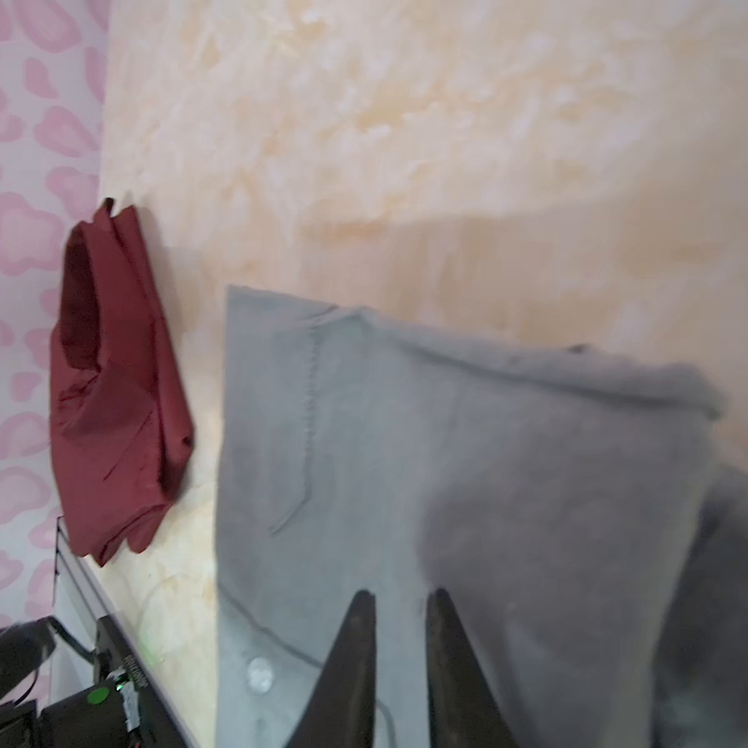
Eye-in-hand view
Operator: Which side of the image, left or right, is nearer to the pale button seen at [261, 676]?
A: right B: left
Robot: B
Operator: If a curtain were drawn across the photo starting from the right edge, would the maroon shirt seen at [120, 409] be hidden before the centre is?
A: yes B: no
Robot: B
